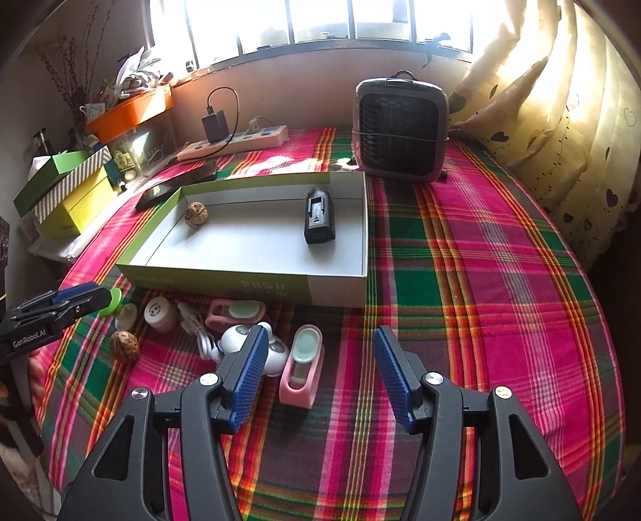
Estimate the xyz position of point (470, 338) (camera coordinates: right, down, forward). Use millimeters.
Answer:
(110, 50, 149)

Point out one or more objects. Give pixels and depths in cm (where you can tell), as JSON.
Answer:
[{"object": "pale green lid", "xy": [307, 342], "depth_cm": 14.1}, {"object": "curtain", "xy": [561, 120]}, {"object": "white round toy", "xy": [276, 360], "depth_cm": 13.6}]

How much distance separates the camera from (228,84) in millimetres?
475

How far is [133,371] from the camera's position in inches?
5.96

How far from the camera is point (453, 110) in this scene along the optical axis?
38.3cm

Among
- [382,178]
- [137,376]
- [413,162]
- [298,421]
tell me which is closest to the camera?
[298,421]

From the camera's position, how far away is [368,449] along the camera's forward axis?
11.2 cm

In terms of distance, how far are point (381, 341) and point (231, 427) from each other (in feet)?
0.236

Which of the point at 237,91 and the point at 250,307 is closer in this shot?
the point at 250,307

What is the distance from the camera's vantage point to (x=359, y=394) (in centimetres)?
13.6

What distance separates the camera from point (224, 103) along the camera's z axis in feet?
1.688

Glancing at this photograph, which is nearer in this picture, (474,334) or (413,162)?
(474,334)

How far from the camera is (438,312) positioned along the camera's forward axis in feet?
0.549

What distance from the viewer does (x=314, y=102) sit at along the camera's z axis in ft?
1.613

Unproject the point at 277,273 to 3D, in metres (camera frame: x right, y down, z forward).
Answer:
(-0.026, 0.003, 0.157)

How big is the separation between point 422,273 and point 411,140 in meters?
0.163

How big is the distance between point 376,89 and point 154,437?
0.330 m

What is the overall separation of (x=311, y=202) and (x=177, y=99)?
0.642m
